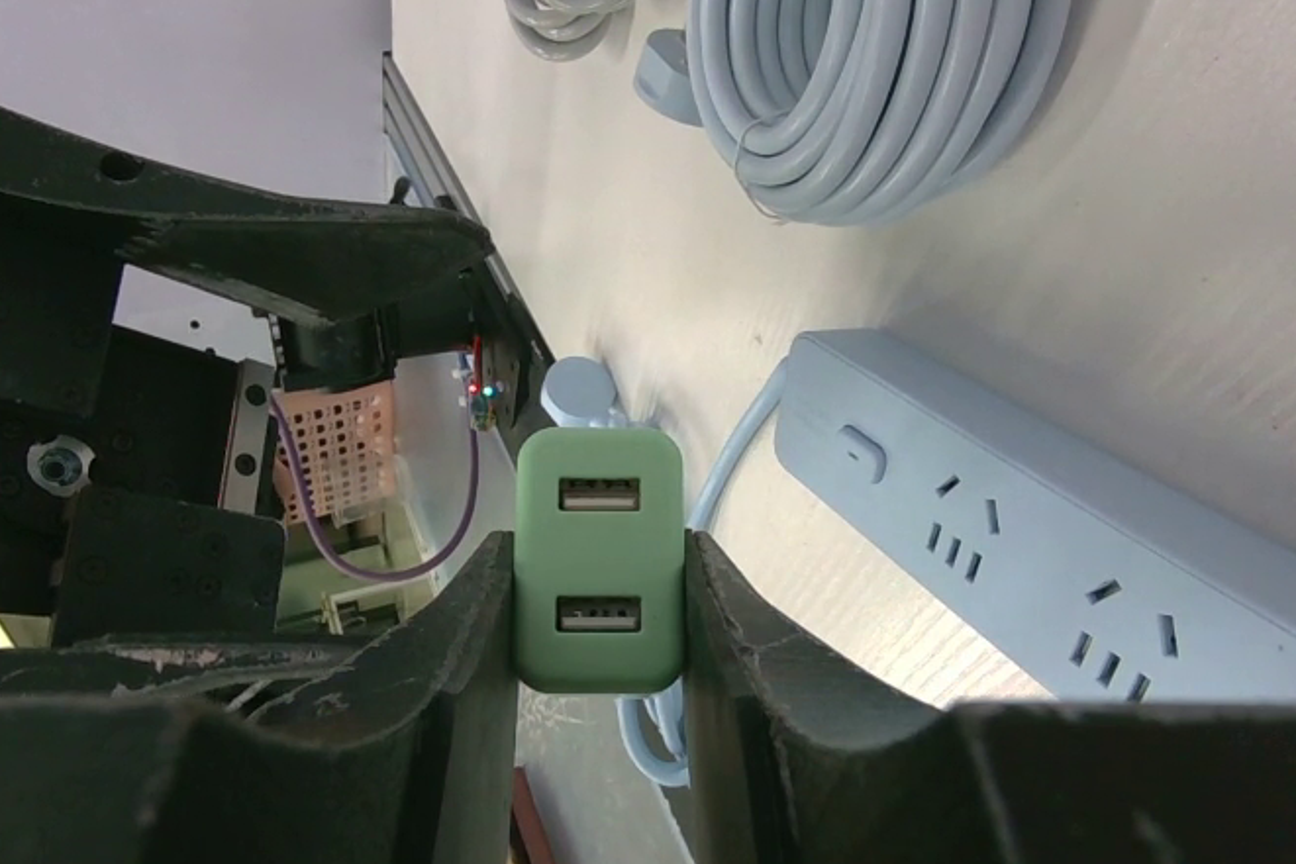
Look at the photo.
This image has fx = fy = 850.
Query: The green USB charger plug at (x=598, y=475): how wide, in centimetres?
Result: 2.5 cm
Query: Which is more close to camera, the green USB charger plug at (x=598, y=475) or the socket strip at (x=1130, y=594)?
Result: the green USB charger plug
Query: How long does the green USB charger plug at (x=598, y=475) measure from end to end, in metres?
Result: 0.039 m
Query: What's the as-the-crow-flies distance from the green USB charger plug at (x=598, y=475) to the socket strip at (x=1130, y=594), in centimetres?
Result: 10.7 cm
